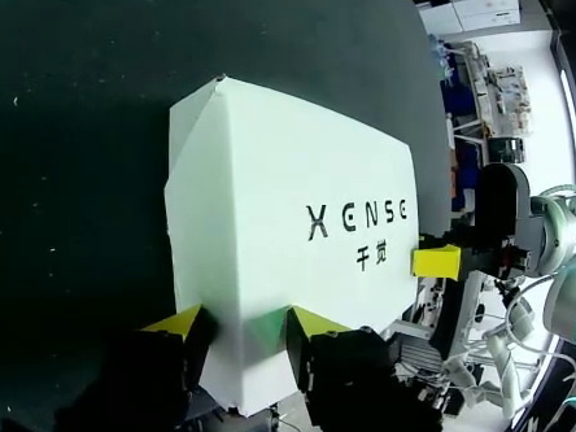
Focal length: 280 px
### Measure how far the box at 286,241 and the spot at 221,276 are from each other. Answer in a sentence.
Measured point to point, the box at 286,241 and the spot at 221,276 are 1.2 in apart.

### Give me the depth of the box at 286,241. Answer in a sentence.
The box at 286,241 has a depth from the camera of 4.3 in.

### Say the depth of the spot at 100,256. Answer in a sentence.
From the look of it, the spot at 100,256 is 3.7 in from the camera.

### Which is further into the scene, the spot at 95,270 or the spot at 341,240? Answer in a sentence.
Ranking the spot at 95,270 and the spot at 341,240 by depth, the farther comes out as the spot at 341,240.

